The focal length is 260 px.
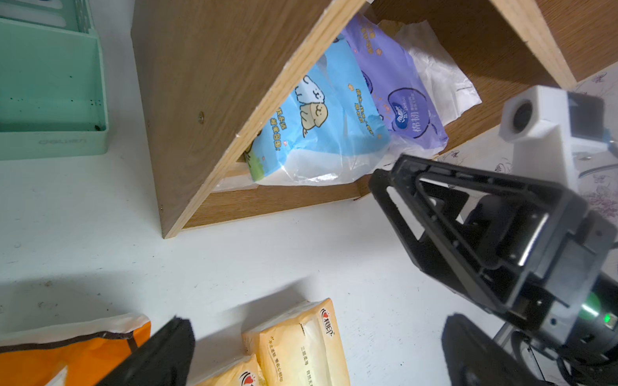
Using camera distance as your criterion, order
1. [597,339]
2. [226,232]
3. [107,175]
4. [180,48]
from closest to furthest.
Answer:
1. [597,339]
2. [180,48]
3. [107,175]
4. [226,232]

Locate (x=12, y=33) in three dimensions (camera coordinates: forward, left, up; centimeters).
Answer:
(20.7, 22.8, 11.6)

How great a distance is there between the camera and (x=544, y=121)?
0.159 metres

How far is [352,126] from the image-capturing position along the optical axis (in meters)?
0.193

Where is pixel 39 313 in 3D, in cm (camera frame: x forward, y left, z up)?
(22.6, 21.4, -8.9)

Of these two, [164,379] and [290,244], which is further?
[290,244]

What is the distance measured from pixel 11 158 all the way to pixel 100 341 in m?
0.183

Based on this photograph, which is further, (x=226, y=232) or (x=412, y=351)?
(x=412, y=351)

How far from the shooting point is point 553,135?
0.525 ft

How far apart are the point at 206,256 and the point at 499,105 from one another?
38.0 cm

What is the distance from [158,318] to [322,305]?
16.8 centimetres

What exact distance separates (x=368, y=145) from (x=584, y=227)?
12.9 cm

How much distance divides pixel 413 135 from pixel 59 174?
13.17 inches

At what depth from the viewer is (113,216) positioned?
273 mm

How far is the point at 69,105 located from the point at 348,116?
0.293m

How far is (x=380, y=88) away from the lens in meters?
0.227

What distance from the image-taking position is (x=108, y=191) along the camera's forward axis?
0.278 meters

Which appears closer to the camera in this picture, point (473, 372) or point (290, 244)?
point (473, 372)

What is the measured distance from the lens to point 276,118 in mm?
164

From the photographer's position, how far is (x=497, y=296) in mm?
135

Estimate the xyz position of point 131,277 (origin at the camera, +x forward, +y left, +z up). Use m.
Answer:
(0.266, 0.169, -0.075)

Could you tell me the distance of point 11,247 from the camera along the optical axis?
0.228m

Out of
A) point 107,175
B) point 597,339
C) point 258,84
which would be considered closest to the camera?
point 258,84
